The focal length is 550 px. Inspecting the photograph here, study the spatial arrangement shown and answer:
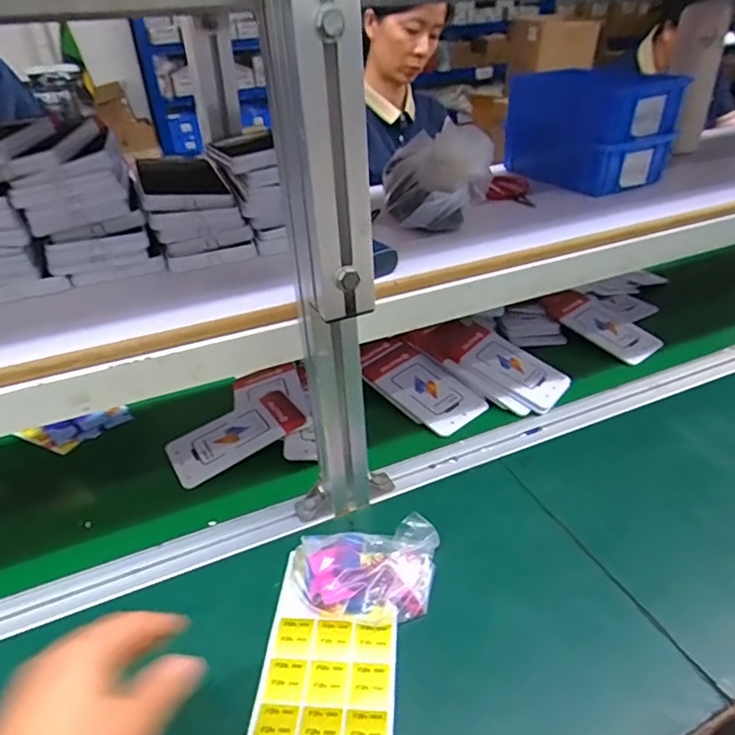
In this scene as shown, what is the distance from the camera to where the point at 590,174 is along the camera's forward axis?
67.9cm

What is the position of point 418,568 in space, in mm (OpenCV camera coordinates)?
(46, 180, 488)

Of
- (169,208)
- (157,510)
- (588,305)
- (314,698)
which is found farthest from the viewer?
(588,305)

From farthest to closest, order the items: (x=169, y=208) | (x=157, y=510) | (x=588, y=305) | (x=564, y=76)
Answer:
(x=588, y=305), (x=564, y=76), (x=157, y=510), (x=169, y=208)

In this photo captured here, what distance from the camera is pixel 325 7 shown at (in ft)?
0.973

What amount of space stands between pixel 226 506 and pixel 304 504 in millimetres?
97

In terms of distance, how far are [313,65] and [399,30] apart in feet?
3.129

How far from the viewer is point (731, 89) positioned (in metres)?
1.511

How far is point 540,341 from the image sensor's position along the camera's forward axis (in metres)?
0.849

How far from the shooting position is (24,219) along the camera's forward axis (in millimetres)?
488

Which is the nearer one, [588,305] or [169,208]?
[169,208]

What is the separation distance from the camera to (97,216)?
50.6 centimetres

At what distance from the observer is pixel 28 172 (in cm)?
46.8

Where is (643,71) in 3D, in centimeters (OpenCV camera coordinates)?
(72.2, -77.7, 143.6)

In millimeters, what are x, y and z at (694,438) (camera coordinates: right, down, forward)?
(380, 83, 634)

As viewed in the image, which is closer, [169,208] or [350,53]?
[350,53]

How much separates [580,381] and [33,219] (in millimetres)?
682

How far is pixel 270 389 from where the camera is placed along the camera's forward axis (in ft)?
2.374

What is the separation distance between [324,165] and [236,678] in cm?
38.6

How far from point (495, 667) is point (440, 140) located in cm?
49.5

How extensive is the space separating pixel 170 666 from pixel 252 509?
0.948 feet

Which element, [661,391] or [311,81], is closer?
[311,81]

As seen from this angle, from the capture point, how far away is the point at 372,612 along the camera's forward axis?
0.461 m
